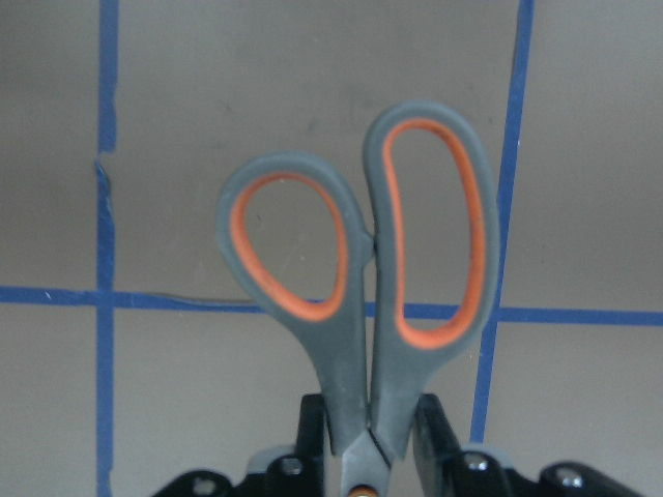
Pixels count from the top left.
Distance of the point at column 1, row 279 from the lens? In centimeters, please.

Depth: 27.5 centimeters.

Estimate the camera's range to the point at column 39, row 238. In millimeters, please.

Maybe 275 millimeters.

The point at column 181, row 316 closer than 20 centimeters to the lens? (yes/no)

no

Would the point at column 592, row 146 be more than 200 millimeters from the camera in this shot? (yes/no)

yes

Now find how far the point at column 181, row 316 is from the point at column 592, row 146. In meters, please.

Looks like 0.277 meters.

